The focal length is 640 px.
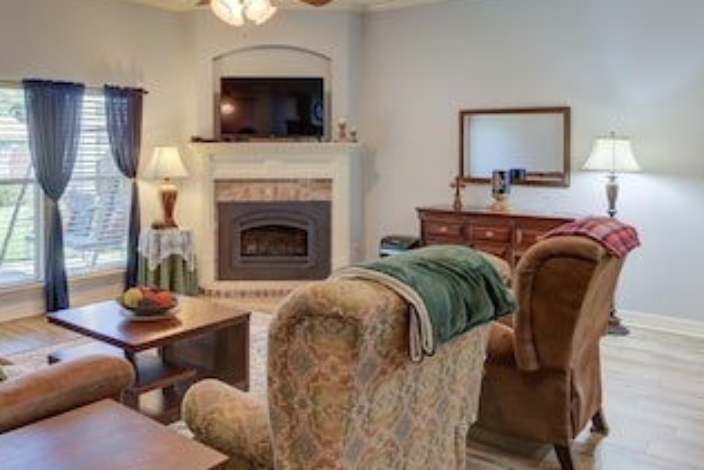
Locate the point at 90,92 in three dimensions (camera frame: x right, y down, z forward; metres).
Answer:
(-2.42, -1.31, 5.53)

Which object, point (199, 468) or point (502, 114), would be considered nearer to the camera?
point (199, 468)

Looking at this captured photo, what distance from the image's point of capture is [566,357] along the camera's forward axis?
3059 mm

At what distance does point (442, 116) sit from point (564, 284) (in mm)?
3683

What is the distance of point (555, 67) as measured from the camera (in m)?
5.81

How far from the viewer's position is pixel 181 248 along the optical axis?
19.5 feet

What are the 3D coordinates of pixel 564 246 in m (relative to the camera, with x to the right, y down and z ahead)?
(0.88, 0.03, 2.94)

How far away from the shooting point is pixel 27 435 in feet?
6.20

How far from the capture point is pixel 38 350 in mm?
4413

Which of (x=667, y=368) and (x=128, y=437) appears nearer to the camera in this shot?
(x=128, y=437)

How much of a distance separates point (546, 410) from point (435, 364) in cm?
122

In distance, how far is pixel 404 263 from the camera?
206cm

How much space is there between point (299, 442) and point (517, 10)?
5.04m

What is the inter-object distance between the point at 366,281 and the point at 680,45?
4.56m

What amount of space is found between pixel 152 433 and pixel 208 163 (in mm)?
4574

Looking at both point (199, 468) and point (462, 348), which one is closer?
point (199, 468)

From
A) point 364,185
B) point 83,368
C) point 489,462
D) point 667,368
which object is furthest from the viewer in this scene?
point 364,185

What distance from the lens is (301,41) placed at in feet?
20.9

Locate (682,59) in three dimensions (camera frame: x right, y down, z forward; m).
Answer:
(2.55, -1.41, 5.35)

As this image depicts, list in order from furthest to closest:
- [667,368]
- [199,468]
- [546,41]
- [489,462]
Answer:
[546,41]
[667,368]
[489,462]
[199,468]

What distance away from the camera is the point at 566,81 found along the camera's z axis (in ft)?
19.0

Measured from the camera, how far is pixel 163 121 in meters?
6.19

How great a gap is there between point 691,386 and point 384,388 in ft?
10.5
